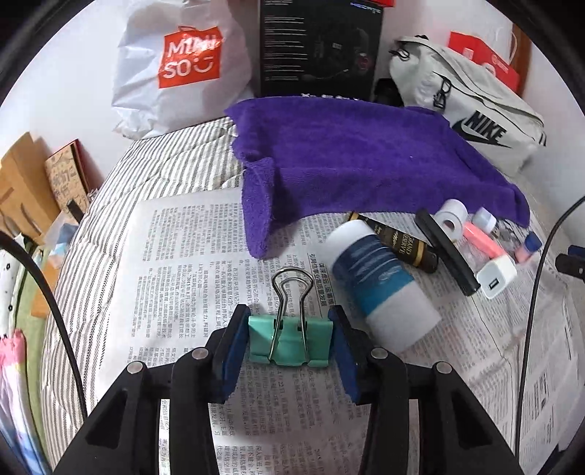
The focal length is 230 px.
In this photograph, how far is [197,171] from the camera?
0.212 meters

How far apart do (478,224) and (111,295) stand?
33.9cm

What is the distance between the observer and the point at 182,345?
11.1 centimetres

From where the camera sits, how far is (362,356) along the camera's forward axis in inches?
2.90

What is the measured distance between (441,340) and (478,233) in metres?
0.120

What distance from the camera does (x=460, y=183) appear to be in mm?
156

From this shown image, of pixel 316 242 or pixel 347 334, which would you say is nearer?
pixel 347 334

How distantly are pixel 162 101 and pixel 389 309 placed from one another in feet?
1.173

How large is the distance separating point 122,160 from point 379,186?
343 millimetres

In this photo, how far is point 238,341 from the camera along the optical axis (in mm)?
88

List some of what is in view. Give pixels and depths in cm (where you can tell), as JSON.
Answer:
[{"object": "tape roll", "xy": [453, 219], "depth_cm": 14.3}, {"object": "dark tube", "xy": [399, 243], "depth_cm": 14.7}, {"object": "green binder clip", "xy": [291, 340], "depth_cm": 10.4}, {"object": "blue-and-white bottle", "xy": [380, 285], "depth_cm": 10.6}, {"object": "black box", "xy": [318, 48]}, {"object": "black cable", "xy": [534, 292]}]

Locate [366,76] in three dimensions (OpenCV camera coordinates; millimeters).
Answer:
(141, -323, 296)

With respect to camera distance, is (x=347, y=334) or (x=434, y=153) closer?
(x=347, y=334)

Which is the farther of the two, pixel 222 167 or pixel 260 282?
pixel 222 167

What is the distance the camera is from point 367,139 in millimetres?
254

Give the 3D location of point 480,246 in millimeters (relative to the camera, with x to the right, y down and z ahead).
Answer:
(181, -7, 155)

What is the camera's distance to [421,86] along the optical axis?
0.859 feet

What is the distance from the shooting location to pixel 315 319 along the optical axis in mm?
106
